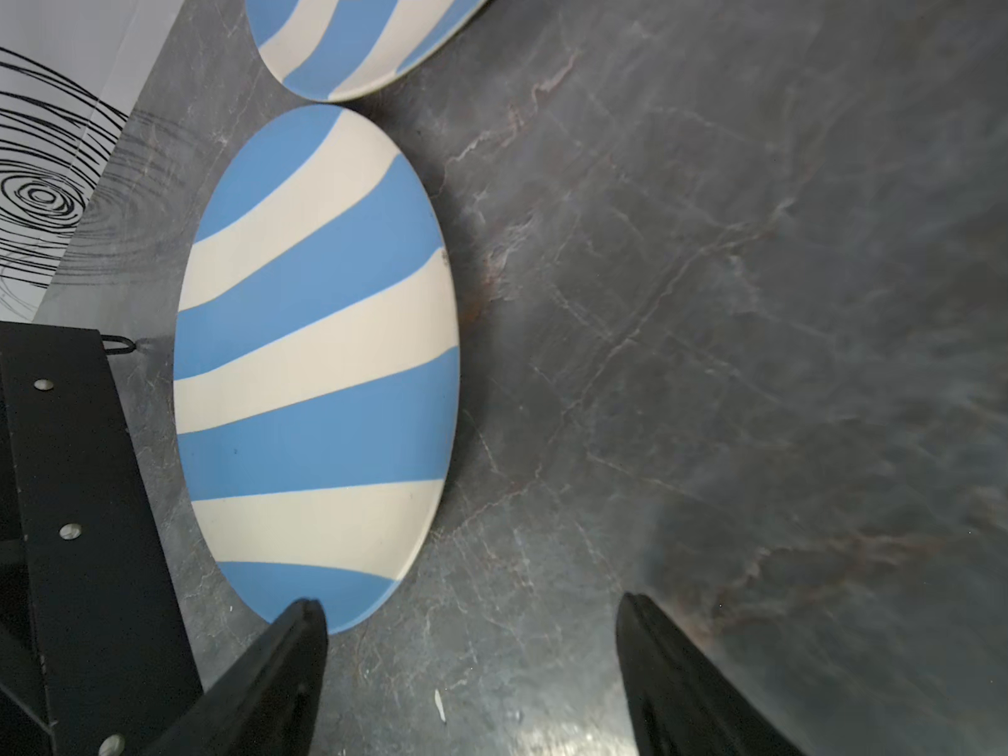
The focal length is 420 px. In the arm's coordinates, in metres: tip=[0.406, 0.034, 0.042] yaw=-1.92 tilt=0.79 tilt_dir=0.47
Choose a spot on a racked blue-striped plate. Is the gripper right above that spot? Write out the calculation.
Racked blue-striped plate: pixel (316, 321)
Spot straight below the gripper: (541, 571)
Gap right in the image ≈ -0.102 m
Gap up in the image ≈ 0.076 m
Image right, in the arm's axes = (cos(yaw), sin(yaw)) = (cos(-1.92), sin(-1.92)) = (-0.342, -0.940)
Image up, in the arm's axes = (-sin(yaw), cos(yaw)) = (0.940, -0.342)
Move = gap right * image right + gap up * image up = -0.102 * (-0.342, -0.940) + 0.076 * (0.940, -0.342) = (0.106, 0.070) m
New position = tip + move = (0.406, 0.034) + (0.106, 0.070) = (0.512, 0.104) m
Length of the move = sqrt(0.106^2 + 0.070^2) = 0.127 m
Lined up (within 0.02 m)? 0.127 >= 0.02, so no
